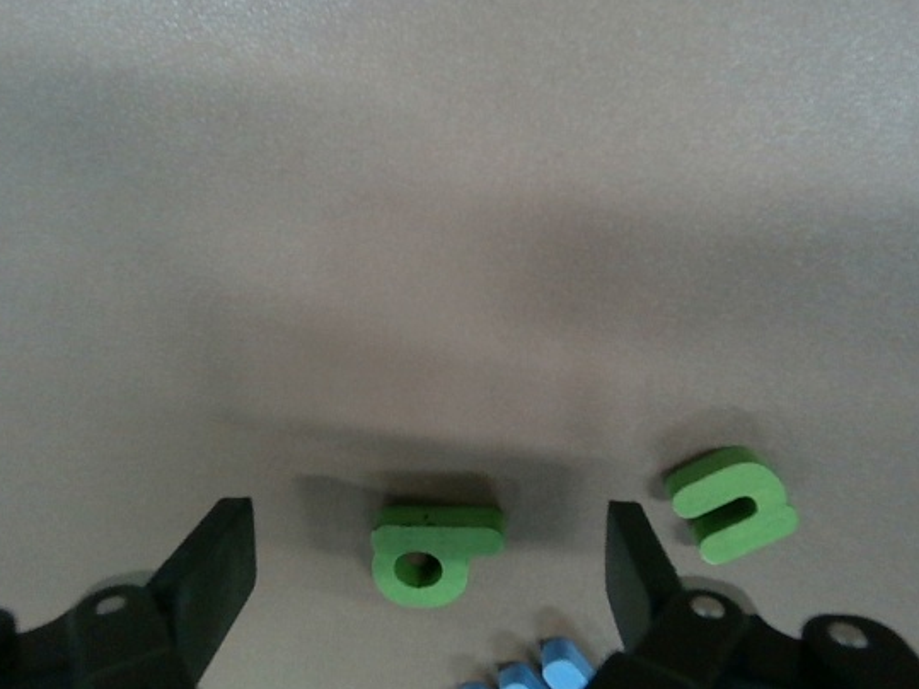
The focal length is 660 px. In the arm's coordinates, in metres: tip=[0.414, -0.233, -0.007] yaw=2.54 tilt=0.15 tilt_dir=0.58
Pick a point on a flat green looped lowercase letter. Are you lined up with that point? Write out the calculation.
Flat green looped lowercase letter: pixel (430, 550)
Where the gripper would land: (429, 543)
Offset right in the image ~ 0.001 m
Offset up in the image ~ 0.002 m
Image right, in the arm's axes = (cos(yaw), sin(yaw)) = (cos(2.54), sin(2.54)) = (-0.824, 0.566)
Image up, in the arm's axes = (-sin(yaw), cos(yaw)) = (-0.566, -0.824)
Move = offset right * image right + offset up * image up = 0.001 * (-0.824, 0.566) + 0.002 * (-0.566, -0.824) = (-0.002, -0.001) m
Goal = tip + move = (0.414, -0.233) + (-0.002, -0.001) = (0.412, -0.234) m
Distance to move = sqrt((-0.002)**2 + (-0.001)**2) = 0.002 m
Lined up (within 0.02 m)? 0.002 < 0.02, so yes
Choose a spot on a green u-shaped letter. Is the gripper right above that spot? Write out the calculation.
Green u-shaped letter: pixel (732, 503)
Where the gripper would land: (429, 543)
Offset right in the image ~ 0.073 m
Offset up in the image ~ 0.012 m
Image right, in the arm's axes = (cos(yaw), sin(yaw)) = (cos(2.54), sin(2.54)) = (-0.824, 0.566)
Image up, in the arm's axes = (-sin(yaw), cos(yaw)) = (-0.566, -0.824)
Move = offset right * image right + offset up * image up = 0.073 * (-0.824, 0.566) + 0.012 * (-0.566, -0.824) = (-0.067, 0.031) m
Goal = tip + move = (0.414, -0.233) + (-0.067, 0.031) = (0.347, -0.202) m
Distance to move = sqrt((-0.067)**2 + 0.031**2) = 0.074 m
Lined up (within 0.02 m)? 0.074 >= 0.02, so no
